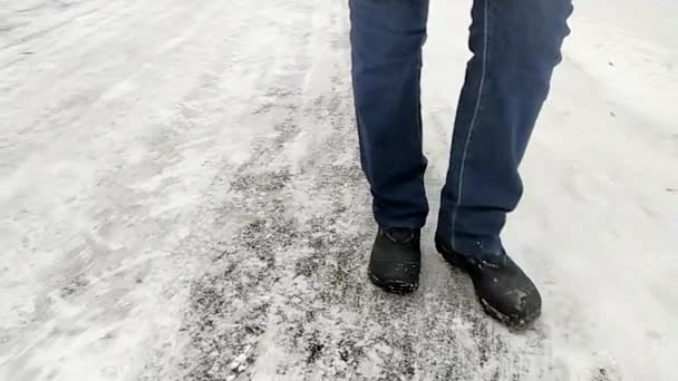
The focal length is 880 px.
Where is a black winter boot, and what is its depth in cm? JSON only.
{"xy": [499, 286], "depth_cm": 182.9}
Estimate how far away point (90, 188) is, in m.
2.282
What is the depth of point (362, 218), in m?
2.180
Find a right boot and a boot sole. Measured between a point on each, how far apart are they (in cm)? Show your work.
Right boot: at (396, 260), depth ≈ 190.9 cm
Boot sole: at (483, 302), depth ≈ 186.1 cm
Difference in the image plane ≈ 20.1 cm
Depth difference = 190.9 - 186.1 = 4.8 cm
Distance = √(difference in the image plane² + depth difference²) = √(20.1² + 4.8²) = 20.7 cm
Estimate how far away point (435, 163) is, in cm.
243.1
